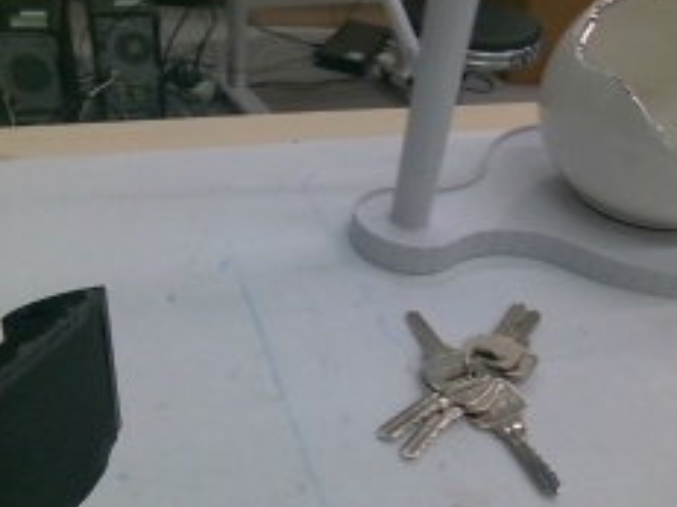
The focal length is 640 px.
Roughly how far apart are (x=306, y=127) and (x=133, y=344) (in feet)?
0.85

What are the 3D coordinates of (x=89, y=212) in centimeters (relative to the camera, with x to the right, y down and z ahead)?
(-12.7, -2.1, 32.5)

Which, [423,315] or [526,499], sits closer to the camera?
[526,499]

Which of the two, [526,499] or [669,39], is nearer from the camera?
[526,499]

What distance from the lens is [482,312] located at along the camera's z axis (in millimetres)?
295

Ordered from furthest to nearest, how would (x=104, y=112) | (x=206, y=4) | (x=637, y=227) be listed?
1. (x=206, y=4)
2. (x=104, y=112)
3. (x=637, y=227)

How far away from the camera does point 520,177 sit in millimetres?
377

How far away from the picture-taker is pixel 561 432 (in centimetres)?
24.2

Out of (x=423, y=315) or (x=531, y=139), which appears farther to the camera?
(x=531, y=139)

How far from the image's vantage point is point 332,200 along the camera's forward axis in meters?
0.36

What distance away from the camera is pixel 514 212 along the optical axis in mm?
343

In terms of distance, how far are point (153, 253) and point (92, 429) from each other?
22.9 cm

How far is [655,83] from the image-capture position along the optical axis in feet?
1.25

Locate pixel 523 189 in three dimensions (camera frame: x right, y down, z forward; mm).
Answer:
(105, -36, 364)

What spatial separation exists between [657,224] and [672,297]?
40mm

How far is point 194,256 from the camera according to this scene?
0.31m

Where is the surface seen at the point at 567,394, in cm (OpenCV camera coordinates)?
(9.4, 5.8, 25.9)

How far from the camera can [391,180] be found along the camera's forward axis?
384 millimetres

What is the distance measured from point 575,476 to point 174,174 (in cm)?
25.9

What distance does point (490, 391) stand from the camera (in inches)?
9.94

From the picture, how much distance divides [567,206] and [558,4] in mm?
2045

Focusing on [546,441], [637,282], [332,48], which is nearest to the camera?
[546,441]

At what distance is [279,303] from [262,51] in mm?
2227
